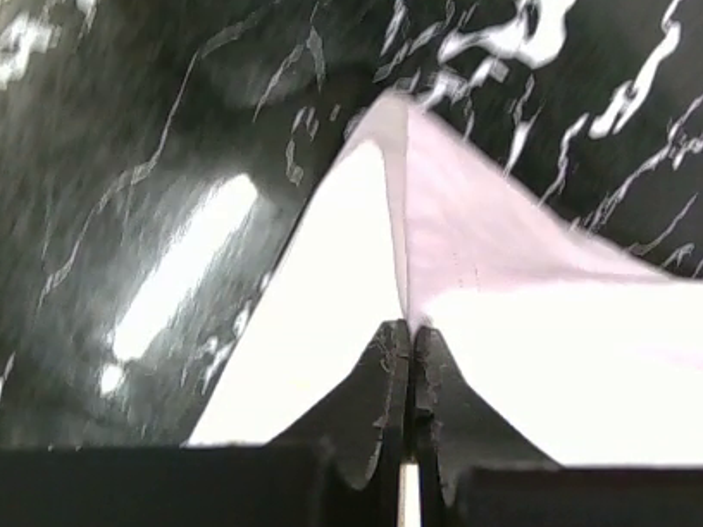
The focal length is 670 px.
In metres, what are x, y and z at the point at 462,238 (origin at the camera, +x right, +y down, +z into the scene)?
(0.042, -0.009, 0.251)

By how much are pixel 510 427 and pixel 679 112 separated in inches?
9.10

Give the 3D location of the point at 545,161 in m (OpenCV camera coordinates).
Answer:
(0.076, -0.040, 0.257)

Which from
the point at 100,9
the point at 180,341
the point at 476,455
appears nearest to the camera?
the point at 476,455

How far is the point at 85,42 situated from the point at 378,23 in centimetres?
8.8

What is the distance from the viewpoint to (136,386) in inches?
9.65

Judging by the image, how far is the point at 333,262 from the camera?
0.791ft

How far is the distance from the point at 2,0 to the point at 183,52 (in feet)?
0.156

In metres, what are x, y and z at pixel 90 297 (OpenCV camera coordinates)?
(-0.084, 0.011, 0.228)

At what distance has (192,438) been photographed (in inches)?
10.21

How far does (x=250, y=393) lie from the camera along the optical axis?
0.843 ft

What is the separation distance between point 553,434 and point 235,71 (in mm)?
214

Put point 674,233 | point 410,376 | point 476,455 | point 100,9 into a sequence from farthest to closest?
point 674,233, point 100,9, point 410,376, point 476,455

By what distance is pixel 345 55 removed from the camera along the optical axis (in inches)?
8.68

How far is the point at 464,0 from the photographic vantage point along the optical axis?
0.224 meters

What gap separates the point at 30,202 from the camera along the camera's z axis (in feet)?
0.695

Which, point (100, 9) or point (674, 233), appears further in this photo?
point (674, 233)

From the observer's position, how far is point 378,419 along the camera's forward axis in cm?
8.9

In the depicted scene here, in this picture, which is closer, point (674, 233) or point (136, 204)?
point (136, 204)

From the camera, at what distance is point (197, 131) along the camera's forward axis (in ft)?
0.712

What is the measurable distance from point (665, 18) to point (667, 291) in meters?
0.120

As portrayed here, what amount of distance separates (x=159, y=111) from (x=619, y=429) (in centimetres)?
25.3

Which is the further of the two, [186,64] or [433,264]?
[433,264]
